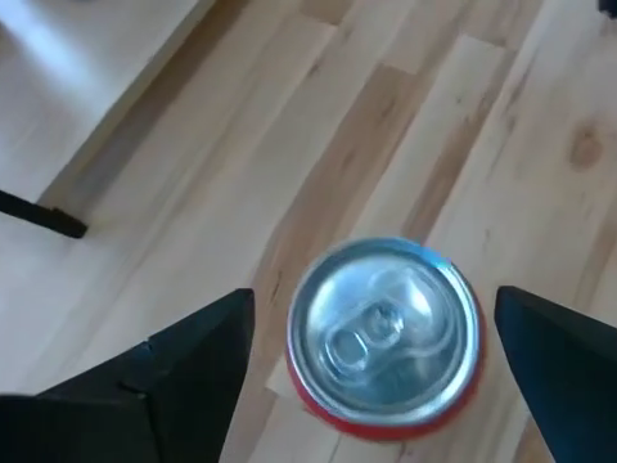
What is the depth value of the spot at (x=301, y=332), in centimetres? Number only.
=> 12.1
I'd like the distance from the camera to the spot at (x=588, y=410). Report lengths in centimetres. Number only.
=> 7.0
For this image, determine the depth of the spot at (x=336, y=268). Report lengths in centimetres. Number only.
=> 12.4
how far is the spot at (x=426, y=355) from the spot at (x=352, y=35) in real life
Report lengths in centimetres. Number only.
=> 27.3
